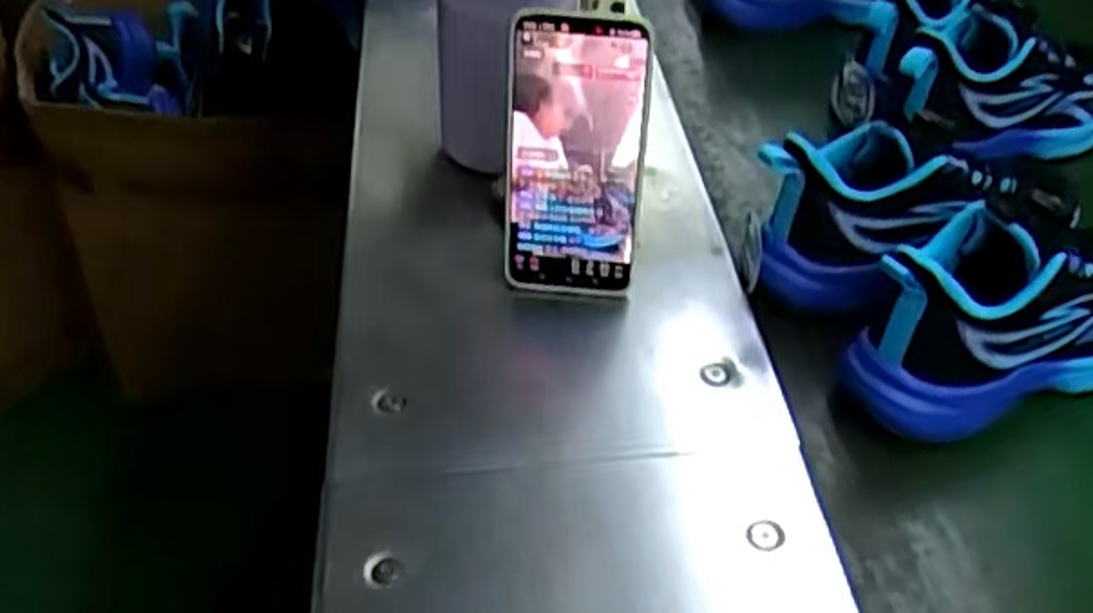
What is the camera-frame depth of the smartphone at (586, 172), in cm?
58.7
